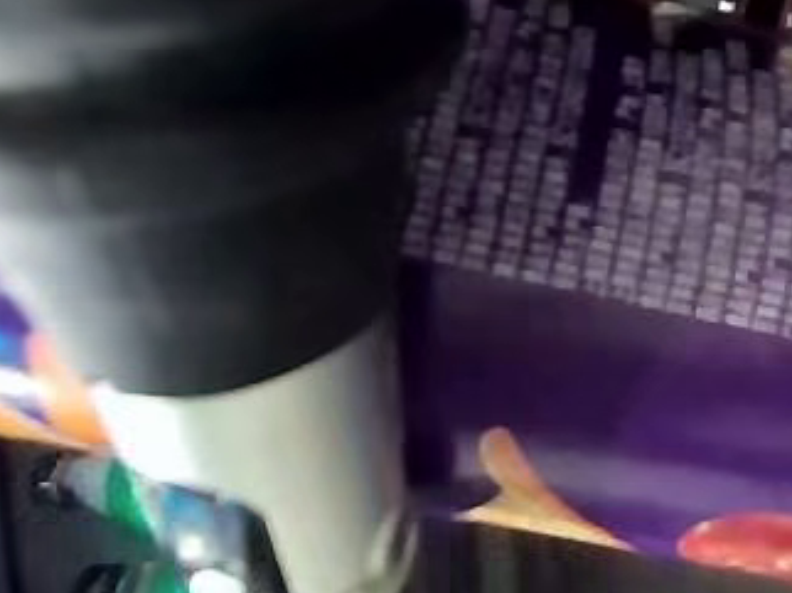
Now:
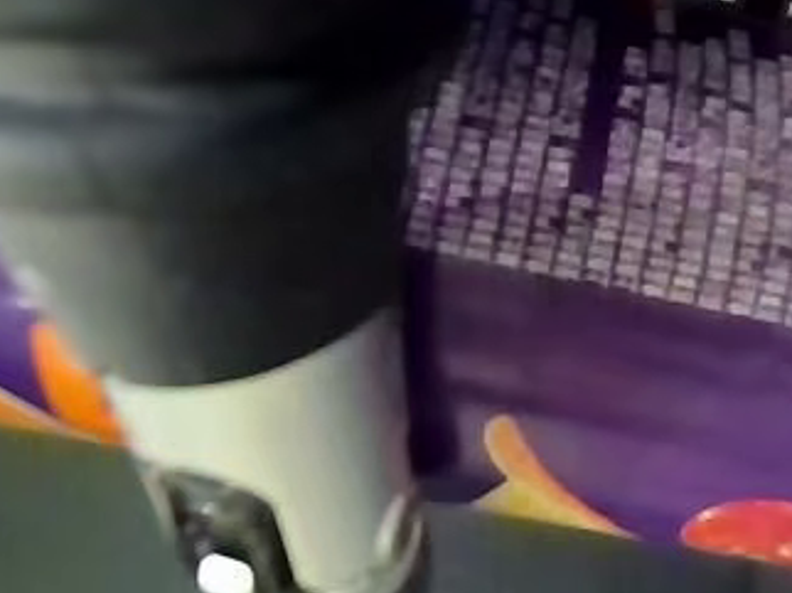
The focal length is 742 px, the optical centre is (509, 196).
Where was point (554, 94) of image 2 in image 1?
moved
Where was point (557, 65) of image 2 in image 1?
moved
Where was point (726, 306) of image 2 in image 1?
moved
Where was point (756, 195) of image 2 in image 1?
moved
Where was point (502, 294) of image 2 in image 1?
moved
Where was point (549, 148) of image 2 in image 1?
moved
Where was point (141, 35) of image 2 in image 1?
on the gripper
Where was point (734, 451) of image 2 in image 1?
moved
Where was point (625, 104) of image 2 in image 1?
moved
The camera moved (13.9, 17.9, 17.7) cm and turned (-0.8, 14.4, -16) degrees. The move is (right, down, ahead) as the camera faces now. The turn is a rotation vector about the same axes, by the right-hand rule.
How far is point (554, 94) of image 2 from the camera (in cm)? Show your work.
In image 1: it moved, so can't triangulate
Estimated depth ≈ 8.5 cm
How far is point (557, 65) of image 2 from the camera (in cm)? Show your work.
In image 1: it moved, so can't triangulate
Estimated depth ≈ 8.7 cm
